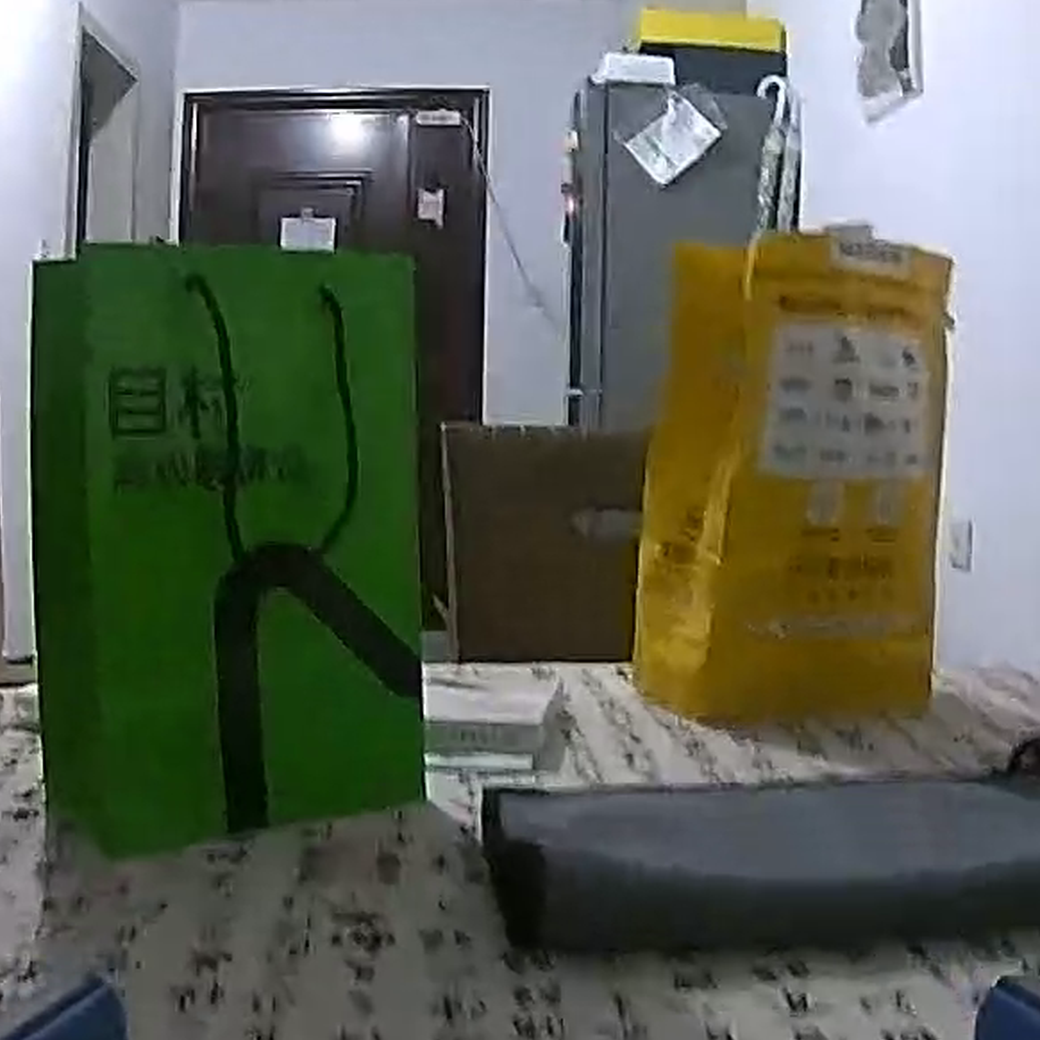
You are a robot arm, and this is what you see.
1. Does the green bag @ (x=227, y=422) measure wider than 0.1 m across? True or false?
True
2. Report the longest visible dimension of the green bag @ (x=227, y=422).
It measures roughly 0.27 m.
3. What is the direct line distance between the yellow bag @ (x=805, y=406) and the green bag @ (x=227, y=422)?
About 0.37 m.
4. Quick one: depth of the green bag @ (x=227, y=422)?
The camera is 0.58 m from the green bag @ (x=227, y=422).
